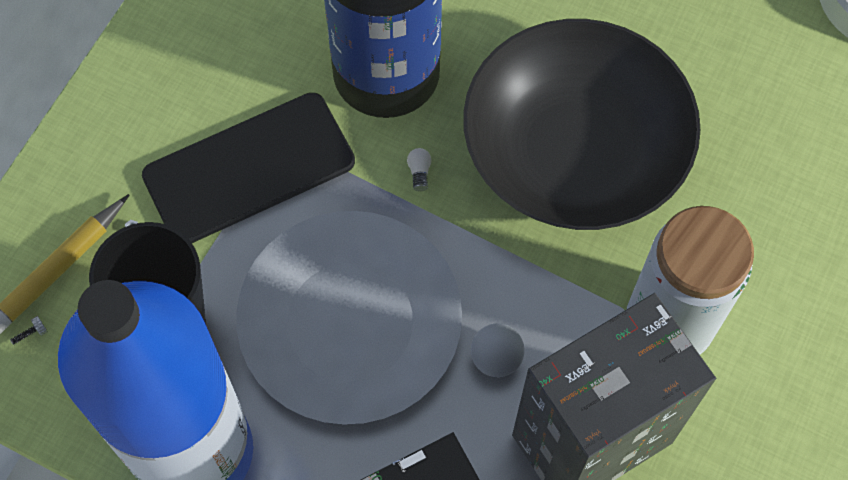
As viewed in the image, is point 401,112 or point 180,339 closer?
point 180,339

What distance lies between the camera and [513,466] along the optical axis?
3.364 ft

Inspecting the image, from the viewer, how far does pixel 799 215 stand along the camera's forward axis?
1103mm

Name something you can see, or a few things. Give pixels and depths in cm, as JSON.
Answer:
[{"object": "bowl", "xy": [581, 124], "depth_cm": 112.8}, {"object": "bottle", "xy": [154, 383], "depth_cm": 78.3}]

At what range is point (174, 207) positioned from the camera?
43.08 inches

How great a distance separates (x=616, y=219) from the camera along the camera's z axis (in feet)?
3.494

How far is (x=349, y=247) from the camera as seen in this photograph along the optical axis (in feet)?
3.546

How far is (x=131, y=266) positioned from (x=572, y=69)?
0.386 meters

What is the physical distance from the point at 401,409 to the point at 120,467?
210mm

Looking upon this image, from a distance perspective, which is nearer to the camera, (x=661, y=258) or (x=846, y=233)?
(x=661, y=258)

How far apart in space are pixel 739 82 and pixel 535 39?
6.86 inches

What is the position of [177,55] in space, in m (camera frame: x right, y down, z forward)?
(-0.203, -0.152, 1.156)

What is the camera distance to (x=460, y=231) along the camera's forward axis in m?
1.096

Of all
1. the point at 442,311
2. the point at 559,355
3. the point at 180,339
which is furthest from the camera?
the point at 442,311

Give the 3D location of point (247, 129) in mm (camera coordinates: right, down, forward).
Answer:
(-141, -88, 1120)

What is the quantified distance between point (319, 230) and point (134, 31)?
24.6 centimetres

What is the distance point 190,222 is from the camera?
3.574 feet

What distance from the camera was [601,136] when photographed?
1.124 meters
